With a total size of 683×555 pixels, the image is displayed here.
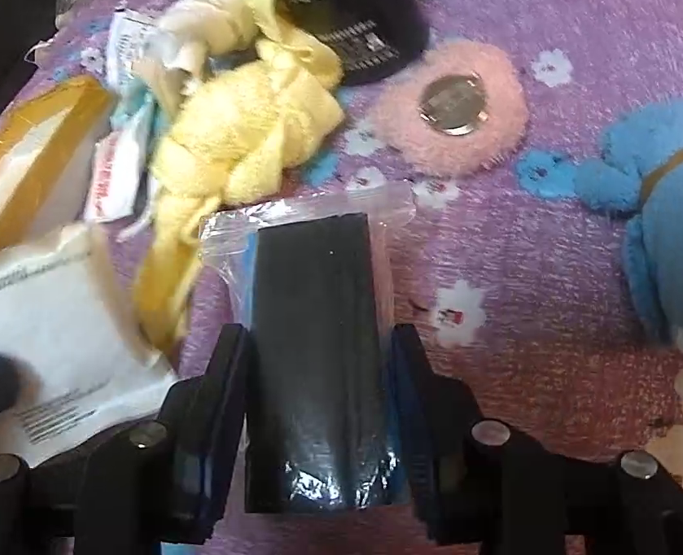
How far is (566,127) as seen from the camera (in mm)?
161

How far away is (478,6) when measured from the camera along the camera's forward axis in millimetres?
212

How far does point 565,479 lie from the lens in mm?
75

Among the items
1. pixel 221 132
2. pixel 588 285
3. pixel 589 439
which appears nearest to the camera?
pixel 589 439

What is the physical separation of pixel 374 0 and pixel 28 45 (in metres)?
1.47

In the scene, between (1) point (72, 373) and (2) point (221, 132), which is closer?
(1) point (72, 373)

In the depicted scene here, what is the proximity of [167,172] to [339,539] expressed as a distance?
148 millimetres

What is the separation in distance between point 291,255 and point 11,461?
86mm

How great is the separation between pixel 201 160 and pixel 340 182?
57 mm

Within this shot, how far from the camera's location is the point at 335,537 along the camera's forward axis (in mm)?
127

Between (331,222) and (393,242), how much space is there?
0.139ft

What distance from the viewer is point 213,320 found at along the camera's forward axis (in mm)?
180

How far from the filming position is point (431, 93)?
6.46 inches

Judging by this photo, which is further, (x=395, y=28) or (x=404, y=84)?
(x=395, y=28)

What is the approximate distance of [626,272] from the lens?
0.12 m

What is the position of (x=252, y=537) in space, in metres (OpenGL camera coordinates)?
(-0.025, -0.079, -0.135)

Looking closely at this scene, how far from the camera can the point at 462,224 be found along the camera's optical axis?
16.4 centimetres

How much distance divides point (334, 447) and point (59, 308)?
0.334 feet

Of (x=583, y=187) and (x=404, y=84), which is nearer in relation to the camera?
(x=583, y=187)

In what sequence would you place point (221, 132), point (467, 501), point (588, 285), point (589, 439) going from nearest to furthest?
point (467, 501) → point (589, 439) → point (588, 285) → point (221, 132)

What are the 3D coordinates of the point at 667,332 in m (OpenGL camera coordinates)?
(0.080, -0.016, -0.105)

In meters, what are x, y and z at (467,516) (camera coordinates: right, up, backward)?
(0.020, -0.038, -0.070)

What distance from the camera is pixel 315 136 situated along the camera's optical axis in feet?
0.64
